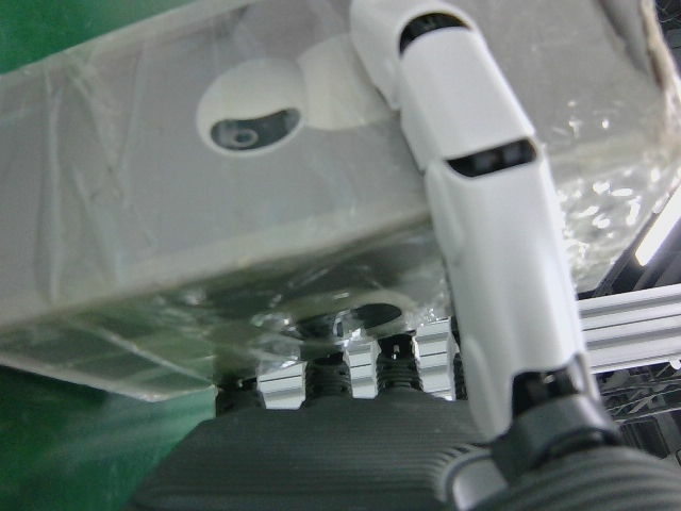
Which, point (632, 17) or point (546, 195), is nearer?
point (546, 195)

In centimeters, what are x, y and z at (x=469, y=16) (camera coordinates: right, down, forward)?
(2.7, -5.1, 10.3)

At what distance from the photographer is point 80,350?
0.16 m

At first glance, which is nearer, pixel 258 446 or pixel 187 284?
pixel 258 446

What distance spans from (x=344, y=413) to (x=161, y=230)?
0.07 m

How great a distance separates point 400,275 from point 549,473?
8.1 centimetres

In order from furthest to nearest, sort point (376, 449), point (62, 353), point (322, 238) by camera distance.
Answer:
point (62, 353), point (322, 238), point (376, 449)

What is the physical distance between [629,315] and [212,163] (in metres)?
0.43

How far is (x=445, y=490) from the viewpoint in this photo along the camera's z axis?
0.272 ft

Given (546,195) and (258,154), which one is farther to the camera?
(258,154)

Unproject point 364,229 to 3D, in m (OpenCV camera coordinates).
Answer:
(0.006, -0.007, 0.123)

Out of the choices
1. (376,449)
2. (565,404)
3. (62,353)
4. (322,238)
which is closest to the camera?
(565,404)

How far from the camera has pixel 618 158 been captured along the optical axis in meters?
0.11

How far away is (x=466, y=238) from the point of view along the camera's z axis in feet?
0.28

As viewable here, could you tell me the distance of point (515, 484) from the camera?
0.07 m

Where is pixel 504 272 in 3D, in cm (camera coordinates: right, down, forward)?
(2.7, 0.2, 8.1)

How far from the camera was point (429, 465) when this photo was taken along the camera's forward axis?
0.296ft

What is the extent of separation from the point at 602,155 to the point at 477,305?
57 mm

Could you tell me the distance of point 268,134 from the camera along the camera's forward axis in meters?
0.12

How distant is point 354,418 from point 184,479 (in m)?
0.04

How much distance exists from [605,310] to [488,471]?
434 millimetres

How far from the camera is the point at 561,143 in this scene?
0.11 meters

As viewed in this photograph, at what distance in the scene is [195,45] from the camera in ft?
0.43
